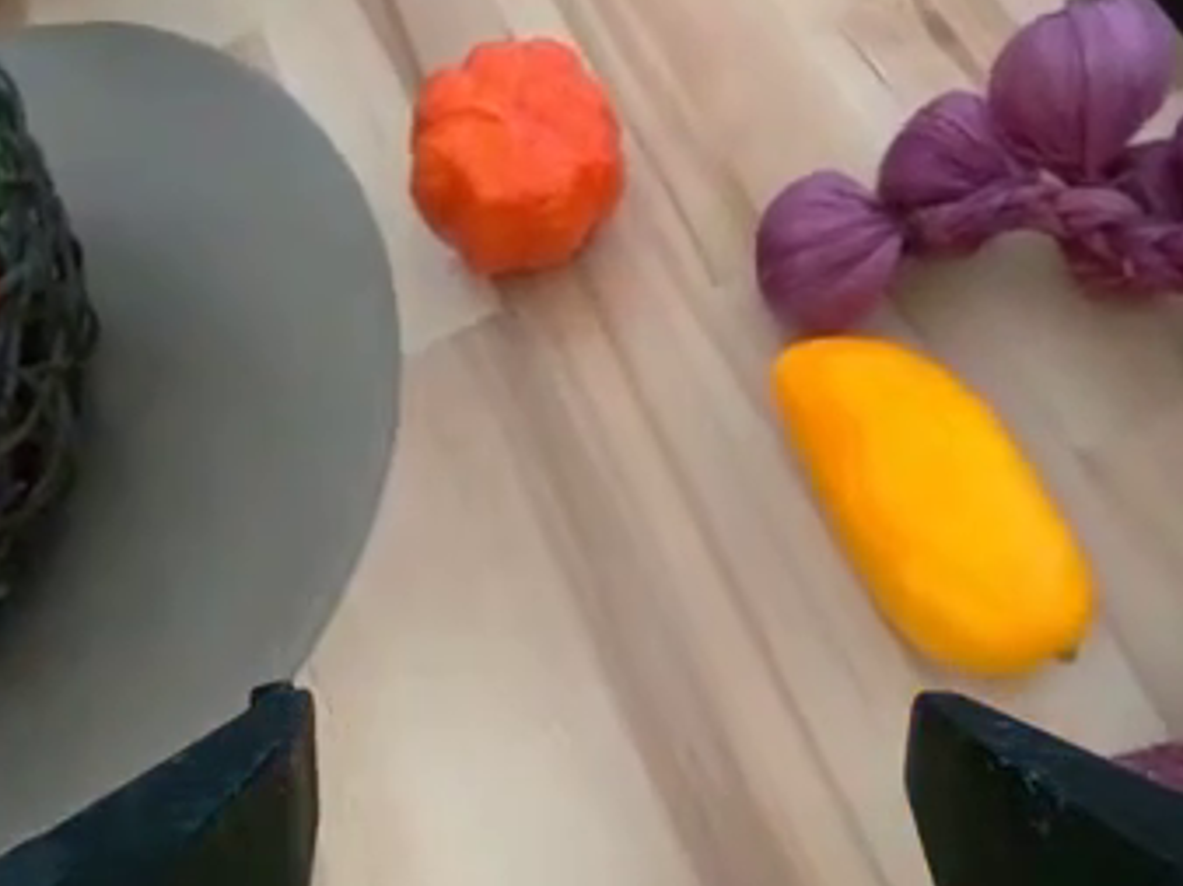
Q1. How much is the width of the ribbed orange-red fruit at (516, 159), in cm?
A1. Approximately 7.2 cm.

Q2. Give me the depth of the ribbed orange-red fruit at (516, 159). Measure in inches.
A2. Approximately 14.5 in.

